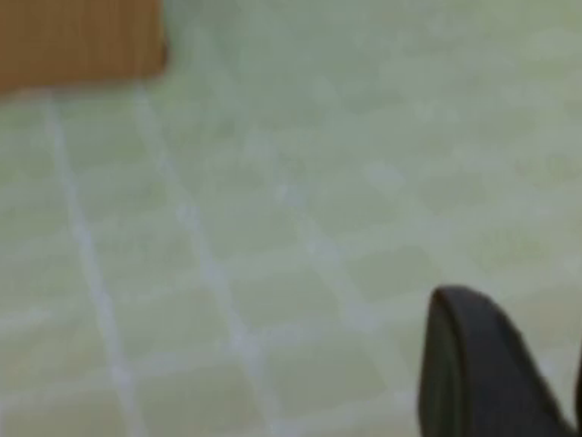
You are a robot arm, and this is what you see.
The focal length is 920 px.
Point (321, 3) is 0.000 m above the work surface.
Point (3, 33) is 0.045 m above the work surface.
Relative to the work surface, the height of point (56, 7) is 0.058 m.
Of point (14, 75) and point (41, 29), point (41, 29) is higher.
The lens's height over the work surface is 0.279 m.
